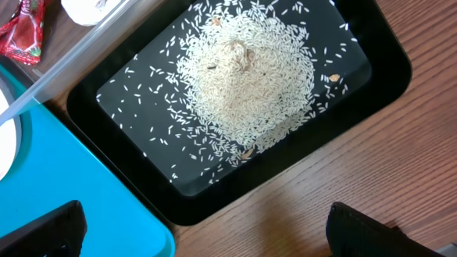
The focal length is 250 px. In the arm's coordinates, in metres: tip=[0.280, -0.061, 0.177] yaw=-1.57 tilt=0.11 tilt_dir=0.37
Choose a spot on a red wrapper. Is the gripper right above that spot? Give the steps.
Red wrapper: at (15, 41)
Where the gripper would land: (212, 100)
Offset right in the picture: about -0.198 m
Offset up in the picture: about 0.058 m
Picture right, in the arm's axes = (cos(yaw), sin(yaw)) = (cos(-1.57), sin(-1.57)) = (0.001, -1.000)
Picture up, in the arm's axes = (-sin(yaw), cos(yaw)) = (1.000, 0.001)
Move = offset right * picture right + offset up * picture up = -0.198 * (0.001, -1.000) + 0.058 * (1.000, 0.001) = (0.058, 0.198) m
New position = tip + move = (0.280, -0.061) + (0.058, 0.198) = (0.338, 0.137) m
Distance to move = sqrt(0.058^2 + 0.198^2) = 0.206 m
Lined up (within 0.02 m)? 0.206 >= 0.02, so no
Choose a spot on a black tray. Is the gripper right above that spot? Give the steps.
Black tray: at (374, 71)
Where the gripper would land: (212, 100)
Offset right in the picture: about 0.159 m
Offset up in the picture: about 0.033 m
Picture right, in the arm's axes = (cos(yaw), sin(yaw)) = (cos(-1.57), sin(-1.57)) = (0.001, -1.000)
Picture up, in the arm's axes = (-sin(yaw), cos(yaw)) = (1.000, 0.001)
Move = offset right * picture right + offset up * picture up = 0.159 * (0.001, -1.000) + 0.033 * (1.000, 0.001) = (0.033, -0.159) m
New position = tip + move = (0.280, -0.061) + (0.033, -0.159) = (0.313, -0.220) m
Distance to move = sqrt(0.033^2 + (-0.159)^2) = 0.162 m
Lined up (within 0.02 m)? 0.162 >= 0.02, so no
